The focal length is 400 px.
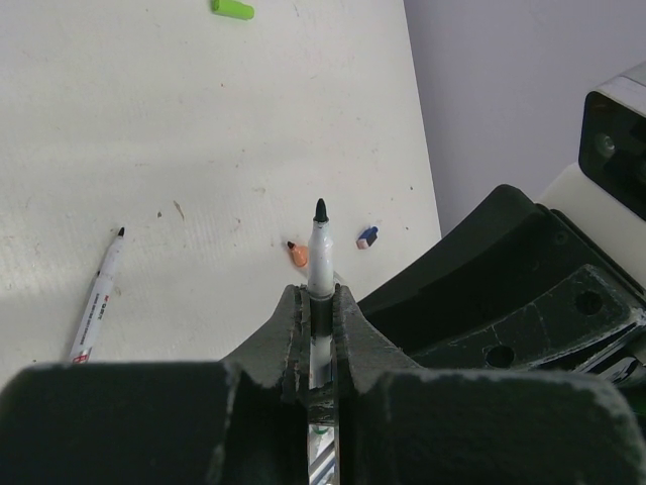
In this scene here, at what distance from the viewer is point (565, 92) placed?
0.571 m

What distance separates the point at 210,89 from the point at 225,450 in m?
0.328

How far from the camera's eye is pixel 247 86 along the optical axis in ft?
1.160

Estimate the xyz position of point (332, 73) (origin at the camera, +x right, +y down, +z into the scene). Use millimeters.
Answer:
(11, -202, 459)

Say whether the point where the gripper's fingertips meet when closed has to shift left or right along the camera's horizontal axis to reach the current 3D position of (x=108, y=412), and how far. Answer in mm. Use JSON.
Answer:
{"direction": "left", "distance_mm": 17}

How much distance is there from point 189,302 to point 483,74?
1.906ft

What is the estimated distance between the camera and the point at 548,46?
1.872 ft

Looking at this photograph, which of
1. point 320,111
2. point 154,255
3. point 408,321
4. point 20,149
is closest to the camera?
point 408,321

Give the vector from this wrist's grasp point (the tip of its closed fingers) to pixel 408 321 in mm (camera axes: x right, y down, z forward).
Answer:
(35, 13, 14)

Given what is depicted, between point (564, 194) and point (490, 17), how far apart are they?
0.578 metres

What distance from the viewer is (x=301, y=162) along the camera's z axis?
406 mm

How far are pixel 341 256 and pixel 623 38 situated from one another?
0.481 meters

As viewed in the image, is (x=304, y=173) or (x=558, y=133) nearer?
(x=304, y=173)

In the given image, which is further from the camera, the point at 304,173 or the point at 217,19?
the point at 304,173

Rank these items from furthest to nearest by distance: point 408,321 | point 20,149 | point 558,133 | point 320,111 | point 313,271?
point 558,133 > point 320,111 > point 20,149 > point 408,321 > point 313,271

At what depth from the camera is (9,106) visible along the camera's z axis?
0.215 metres

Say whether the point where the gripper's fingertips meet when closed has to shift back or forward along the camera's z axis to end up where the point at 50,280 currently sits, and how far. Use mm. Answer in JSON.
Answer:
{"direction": "forward", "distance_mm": 76}

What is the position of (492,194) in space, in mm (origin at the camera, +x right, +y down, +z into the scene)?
(71, -22, 166)

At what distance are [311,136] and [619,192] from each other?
0.319 meters

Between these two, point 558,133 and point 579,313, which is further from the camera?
point 558,133

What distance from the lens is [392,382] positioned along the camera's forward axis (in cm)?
3.9

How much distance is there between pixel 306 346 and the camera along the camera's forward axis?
109mm

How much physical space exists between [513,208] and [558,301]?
42 mm

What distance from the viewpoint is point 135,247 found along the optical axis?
26.5 centimetres

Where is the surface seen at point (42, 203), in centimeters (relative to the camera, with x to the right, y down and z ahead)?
(-16.1, -2.5, 22.4)

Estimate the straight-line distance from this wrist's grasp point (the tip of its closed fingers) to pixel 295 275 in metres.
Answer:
0.239

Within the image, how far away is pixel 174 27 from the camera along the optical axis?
29.8 centimetres
